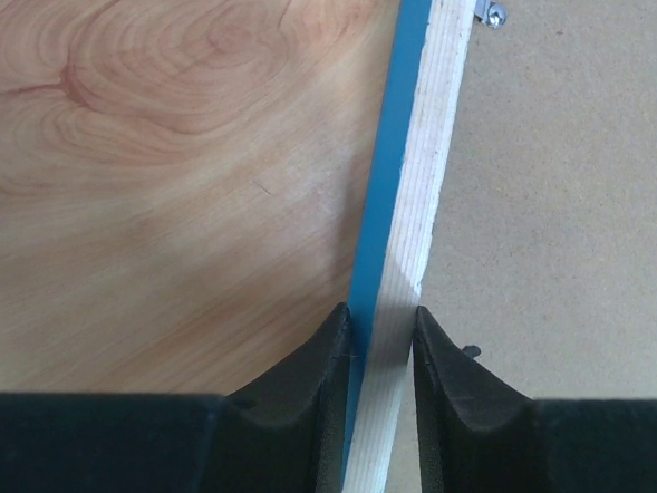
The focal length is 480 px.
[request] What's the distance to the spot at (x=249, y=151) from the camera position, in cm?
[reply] About 13.7 cm.
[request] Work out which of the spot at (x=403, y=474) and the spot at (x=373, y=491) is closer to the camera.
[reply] Pretty sure it's the spot at (x=373, y=491).
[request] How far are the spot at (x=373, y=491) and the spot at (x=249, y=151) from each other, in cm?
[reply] It comes to 10.7 cm.
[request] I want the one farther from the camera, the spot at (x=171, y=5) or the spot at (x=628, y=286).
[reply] The spot at (x=628, y=286) is the farther one.
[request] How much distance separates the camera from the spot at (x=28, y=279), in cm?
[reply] 12.5 cm from the camera.
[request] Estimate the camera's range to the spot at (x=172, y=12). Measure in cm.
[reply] About 12.6 cm.
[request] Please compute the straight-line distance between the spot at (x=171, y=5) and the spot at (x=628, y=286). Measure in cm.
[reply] It comes to 19.0 cm.
